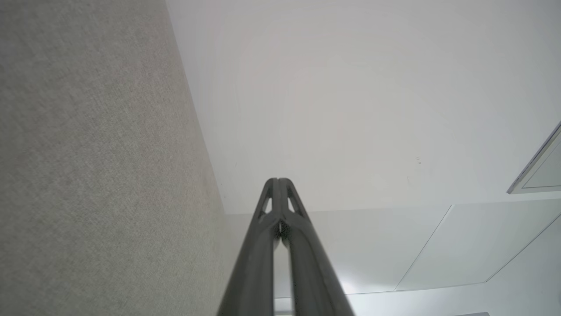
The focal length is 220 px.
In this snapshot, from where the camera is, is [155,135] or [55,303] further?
[155,135]

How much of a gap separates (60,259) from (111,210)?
5.1cm

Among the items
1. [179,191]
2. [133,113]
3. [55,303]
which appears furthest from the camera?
[179,191]

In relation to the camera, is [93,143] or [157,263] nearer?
[93,143]

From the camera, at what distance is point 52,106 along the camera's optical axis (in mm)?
137

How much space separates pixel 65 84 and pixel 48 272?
0.417ft

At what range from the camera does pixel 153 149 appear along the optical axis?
250mm

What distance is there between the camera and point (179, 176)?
0.313 m

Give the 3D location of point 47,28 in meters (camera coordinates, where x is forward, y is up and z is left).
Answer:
(0.133, 0.079, 0.156)

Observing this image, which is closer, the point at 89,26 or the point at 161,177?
the point at 89,26

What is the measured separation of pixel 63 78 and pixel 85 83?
0.018 metres

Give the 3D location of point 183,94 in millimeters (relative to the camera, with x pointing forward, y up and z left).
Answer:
(355, 90, 163)

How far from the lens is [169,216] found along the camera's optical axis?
27.9 centimetres

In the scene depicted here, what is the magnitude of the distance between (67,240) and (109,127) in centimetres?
9.3

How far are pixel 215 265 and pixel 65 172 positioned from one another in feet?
1.335

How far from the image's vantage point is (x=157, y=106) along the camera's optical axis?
0.264m

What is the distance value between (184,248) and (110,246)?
149 millimetres

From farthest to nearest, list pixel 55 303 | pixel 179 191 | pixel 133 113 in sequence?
pixel 179 191 → pixel 133 113 → pixel 55 303

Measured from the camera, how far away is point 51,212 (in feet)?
0.435

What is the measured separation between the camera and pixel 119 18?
20.4 cm

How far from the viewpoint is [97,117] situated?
0.569ft

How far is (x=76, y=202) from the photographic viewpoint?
151 mm

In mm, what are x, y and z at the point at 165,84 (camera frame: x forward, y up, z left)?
(292, 87, 159)
